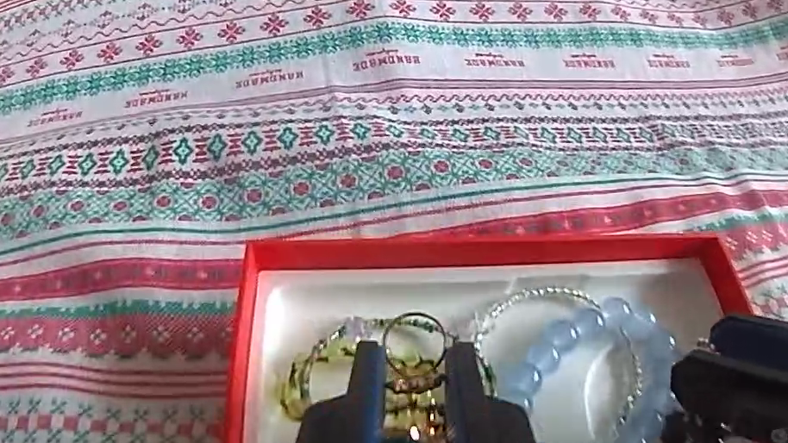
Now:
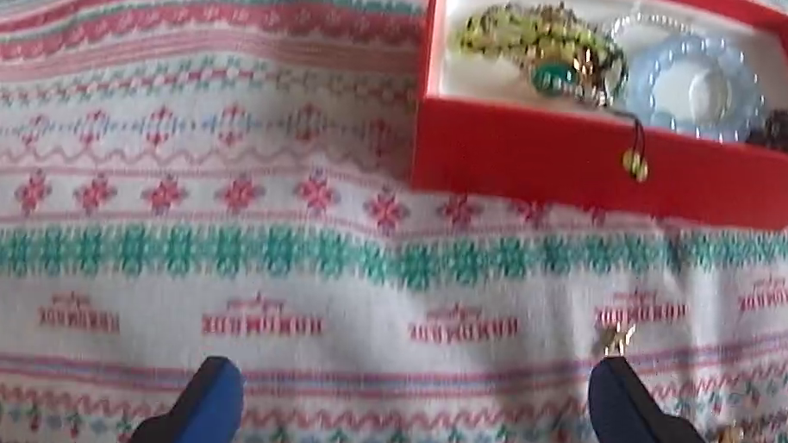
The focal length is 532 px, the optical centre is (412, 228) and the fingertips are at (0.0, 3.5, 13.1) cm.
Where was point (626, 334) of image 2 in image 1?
out of view
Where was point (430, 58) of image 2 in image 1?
[244, 426]
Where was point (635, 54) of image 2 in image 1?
[509, 365]
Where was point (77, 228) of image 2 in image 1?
out of view
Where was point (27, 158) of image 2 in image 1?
out of view
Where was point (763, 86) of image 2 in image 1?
[680, 343]
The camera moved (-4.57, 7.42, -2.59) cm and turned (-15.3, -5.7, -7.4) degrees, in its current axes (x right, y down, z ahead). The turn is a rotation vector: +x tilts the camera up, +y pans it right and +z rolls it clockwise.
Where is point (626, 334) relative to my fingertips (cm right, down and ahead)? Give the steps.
Same point in image 1: out of view, so can't triangulate
Depth by eye ≈ 18.3 cm
Right of the camera ≈ 8.0 cm
Down from the camera ≈ 3.9 cm
From the fingertips = (right, down, depth) - fingertips = (8.0, 3.9, 18.3) - (0.0, 3.5, 13.1) = (8.0, 0.4, 5.2) cm
Between the fingers? no
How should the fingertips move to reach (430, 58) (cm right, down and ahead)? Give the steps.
Same point in image 1: (244, 426)
Lens distortion: too large to triangulate
Depth by eye ≈ 16.4 cm
Right of the camera ≈ 0.6 cm
Down from the camera ≈ -5.4 cm
From the fingertips = (right, down, depth) - fingertips = (0.6, -5.4, 16.4) - (0.0, 3.5, 13.1) = (0.6, -8.9, 3.3) cm
Between the fingers? no
